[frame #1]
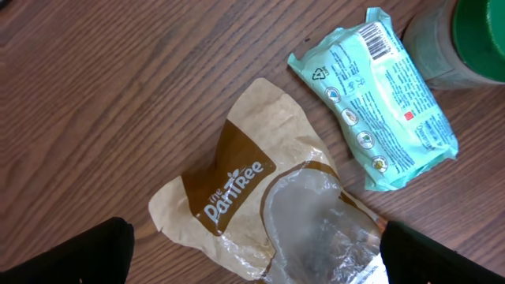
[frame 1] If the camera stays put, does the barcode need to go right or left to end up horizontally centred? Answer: Left
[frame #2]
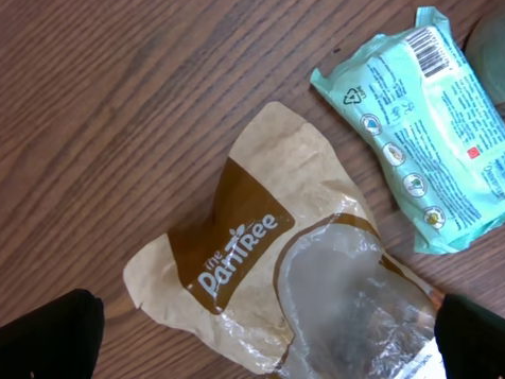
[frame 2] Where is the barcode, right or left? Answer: Right
